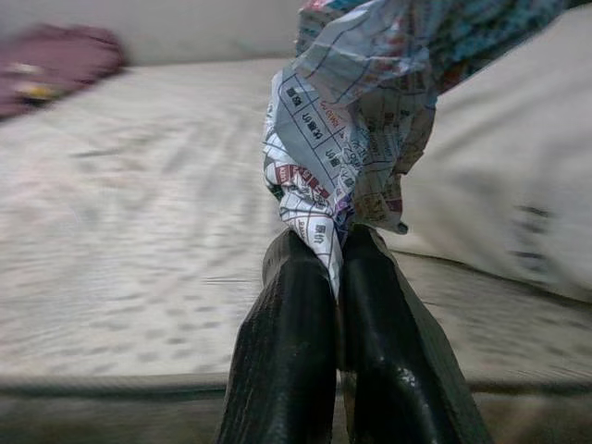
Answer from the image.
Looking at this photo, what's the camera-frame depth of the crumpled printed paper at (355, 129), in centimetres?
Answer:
Around 8.3 centimetres
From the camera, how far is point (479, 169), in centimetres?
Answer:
Around 25.7 centimetres
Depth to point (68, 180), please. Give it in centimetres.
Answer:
Around 50.9 centimetres
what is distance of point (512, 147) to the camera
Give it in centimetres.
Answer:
Around 24.6 centimetres
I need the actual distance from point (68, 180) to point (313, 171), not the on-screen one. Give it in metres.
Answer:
Around 0.525 metres
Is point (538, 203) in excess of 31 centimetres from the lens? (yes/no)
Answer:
No
